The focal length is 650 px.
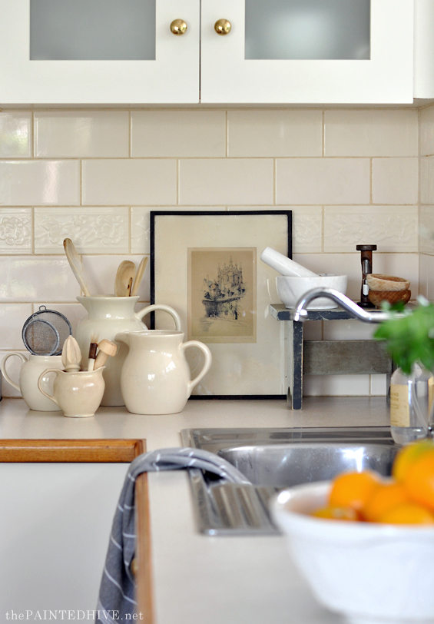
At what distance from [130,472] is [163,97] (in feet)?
2.56

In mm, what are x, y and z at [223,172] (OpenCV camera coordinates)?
(15, -350, 1635)

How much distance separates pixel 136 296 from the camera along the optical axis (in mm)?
1531

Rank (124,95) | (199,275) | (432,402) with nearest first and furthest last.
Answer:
(432,402), (124,95), (199,275)

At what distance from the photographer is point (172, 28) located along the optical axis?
4.33 ft

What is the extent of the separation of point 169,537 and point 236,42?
3.32 ft

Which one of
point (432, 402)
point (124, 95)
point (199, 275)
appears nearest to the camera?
point (432, 402)

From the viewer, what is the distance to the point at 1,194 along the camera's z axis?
5.37ft

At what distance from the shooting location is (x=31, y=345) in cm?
158

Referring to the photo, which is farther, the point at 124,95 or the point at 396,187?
the point at 396,187

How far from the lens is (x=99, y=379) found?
139cm

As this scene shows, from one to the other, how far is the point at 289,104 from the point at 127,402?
75 centimetres

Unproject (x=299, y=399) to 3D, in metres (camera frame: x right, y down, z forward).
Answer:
(0.19, 0.20, 1.51)

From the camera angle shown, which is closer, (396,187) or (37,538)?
(37,538)

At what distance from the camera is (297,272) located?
1468 mm

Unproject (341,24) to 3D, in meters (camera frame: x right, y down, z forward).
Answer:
(0.26, -0.60, 1.35)

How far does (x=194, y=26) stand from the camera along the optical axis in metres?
1.34

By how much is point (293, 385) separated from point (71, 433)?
52cm

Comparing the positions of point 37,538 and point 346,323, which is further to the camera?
point 346,323

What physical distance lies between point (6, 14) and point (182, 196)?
0.56 metres

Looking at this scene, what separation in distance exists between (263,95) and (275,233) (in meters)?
0.38

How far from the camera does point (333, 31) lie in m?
1.35

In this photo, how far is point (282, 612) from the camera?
0.54 m
